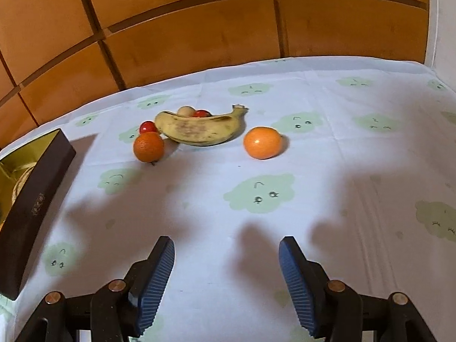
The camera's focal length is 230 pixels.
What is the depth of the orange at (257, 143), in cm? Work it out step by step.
True span ≈ 4.1 cm
Opposite edges: (243, 143), (282, 143)
Apparent span = 282 − 243 = 39 px
Distance = focal length × true span / apparent span = 230 × 4.1 / 39 = 24.2 cm
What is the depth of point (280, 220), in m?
0.190
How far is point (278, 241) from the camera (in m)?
0.178
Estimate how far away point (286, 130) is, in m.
0.270
